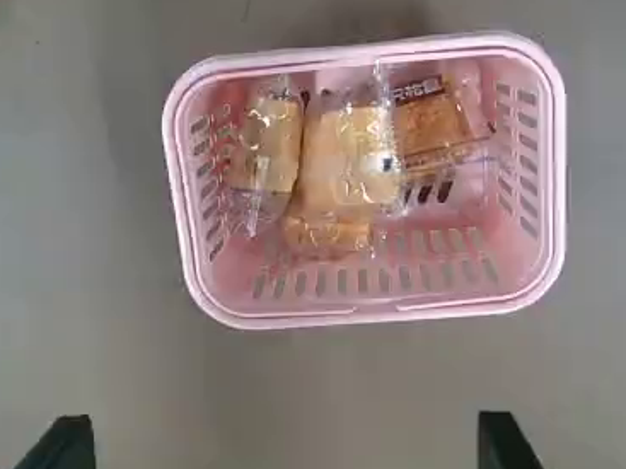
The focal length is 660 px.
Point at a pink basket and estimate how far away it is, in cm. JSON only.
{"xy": [475, 249], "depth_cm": 54.3}
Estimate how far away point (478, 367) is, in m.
0.657
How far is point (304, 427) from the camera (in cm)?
68.4
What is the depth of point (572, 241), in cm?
61.9
